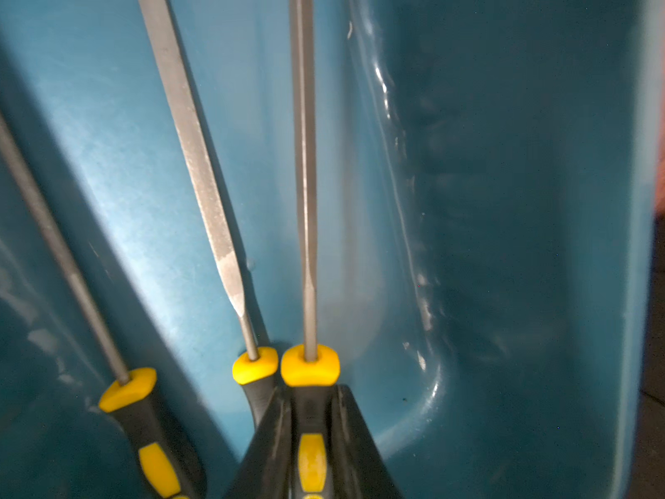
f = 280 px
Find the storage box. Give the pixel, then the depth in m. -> column 488, row 215, 0.088m
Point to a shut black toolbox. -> This photo doesn't show any shut black toolbox.
